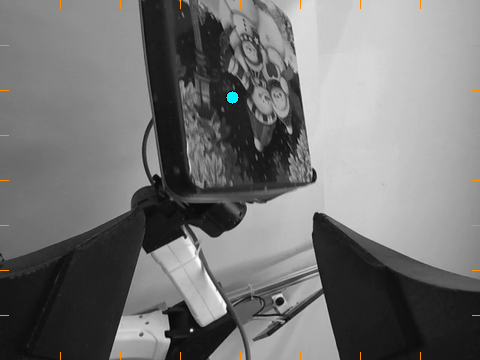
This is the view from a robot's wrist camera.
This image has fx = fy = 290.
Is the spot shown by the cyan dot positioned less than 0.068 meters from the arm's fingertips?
No.

